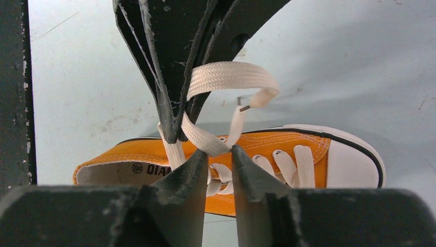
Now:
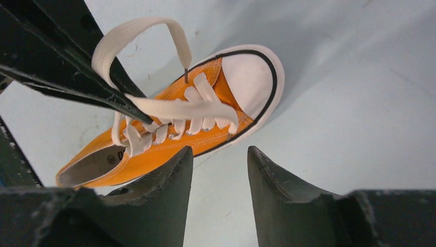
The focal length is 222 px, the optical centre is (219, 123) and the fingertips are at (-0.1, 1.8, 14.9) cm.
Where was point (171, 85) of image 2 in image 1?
[255, 134]
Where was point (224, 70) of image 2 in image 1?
[330, 154]
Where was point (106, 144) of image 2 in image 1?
[157, 160]
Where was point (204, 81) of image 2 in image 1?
[308, 157]
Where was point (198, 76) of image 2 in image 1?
[300, 147]
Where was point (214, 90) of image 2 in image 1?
[314, 170]
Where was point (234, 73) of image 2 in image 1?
[340, 164]
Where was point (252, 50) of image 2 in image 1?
[369, 151]
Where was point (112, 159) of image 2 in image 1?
[139, 169]
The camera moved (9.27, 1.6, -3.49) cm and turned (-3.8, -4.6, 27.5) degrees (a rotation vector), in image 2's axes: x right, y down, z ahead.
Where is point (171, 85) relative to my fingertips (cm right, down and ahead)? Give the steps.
In image 1: (255, 134)
Lens distortion: small
Corrected for the turn = (255, 134) rotated by (3.8, 4.6, -27.5) degrees = (271, 97)
Disparity in x = 271 - 171 = 100 px
Pixels from centre = 271 - 219 = 52 px
Depth = (focal length · move right - pixels from centre · move ahead) / disparity = (222 · 9.27 - 52 · (-3.49)) / 100 = (2057.94 - (-181.48)) / 100 = 2239.42 / 100 = 22.4 cm
Right of the camera = (x - centre x) · depth / focal length = (171 - 219) · 22.4 / 222 = -4.8 cm
Down from the camera = (y - centre y) · depth / focal length = (85 - 123) · 22.4 / 222 = -3.8 cm
Offset = (right, down, depth) - fingertips = (-4.8, -3.8, 22.4) - (-0.1, 1.8, 14.9) = (-4.7, -5.6, 7.5) cm
Would the fingertips close on that exact spot? no
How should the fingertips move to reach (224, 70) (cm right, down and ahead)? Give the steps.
In image 1: (330, 154)
Lens distortion: small
Corrected for the turn = (330, 154) rotated by (3.8, 4.6, -27.5) degrees = (351, 79)
Disparity in x = 351 - 224 = 127 px
Pixels from centre = 351 - 219 = 132 px
Depth = (focal length · move right - pixels from centre · move ahead) / disparity = (222 · 9.27 - 132 · (-3.49)) / 127 = (2057.94 - (-460.68)) / 127 = 2518.62 / 127 = 19.8 cm
Right of the camera = (x - centre x) · depth / focal length = (224 - 219) · 19.8 / 222 = 0.4 cm
Down from the camera = (y - centre y) · depth / focal length = (70 - 123) · 19.8 / 222 = -4.7 cm
Offset = (right, down, depth) - fingertips = (0.4, -4.7, 19.8) - (-0.1, 1.8, 14.9) = (0.5, -6.5, 4.9) cm
Would the fingertips close on that exact spot? no
